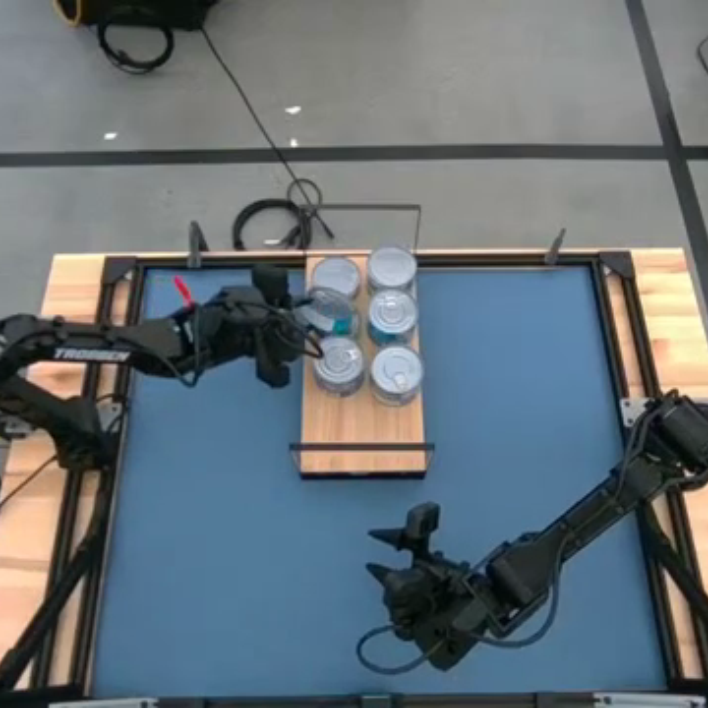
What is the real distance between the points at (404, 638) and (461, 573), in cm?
12.9
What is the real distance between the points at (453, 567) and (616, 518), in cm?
23.0
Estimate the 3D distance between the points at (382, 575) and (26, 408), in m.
0.524
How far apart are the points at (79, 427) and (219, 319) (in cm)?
27.8
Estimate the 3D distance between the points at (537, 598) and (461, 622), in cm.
9.5
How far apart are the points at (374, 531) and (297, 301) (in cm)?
35.9
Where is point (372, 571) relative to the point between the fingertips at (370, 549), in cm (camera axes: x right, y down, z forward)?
0.3, 2.8, -1.0
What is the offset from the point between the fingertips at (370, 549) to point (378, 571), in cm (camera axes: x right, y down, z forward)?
1.1, 2.8, -0.9
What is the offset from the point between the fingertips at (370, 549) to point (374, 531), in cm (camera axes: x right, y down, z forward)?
0.5, -3.0, -1.7
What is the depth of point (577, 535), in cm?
68.6
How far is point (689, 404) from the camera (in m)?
0.678
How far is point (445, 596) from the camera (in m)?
0.784
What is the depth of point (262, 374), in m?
0.978
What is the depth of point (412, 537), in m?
0.806
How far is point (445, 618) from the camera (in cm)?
70.7
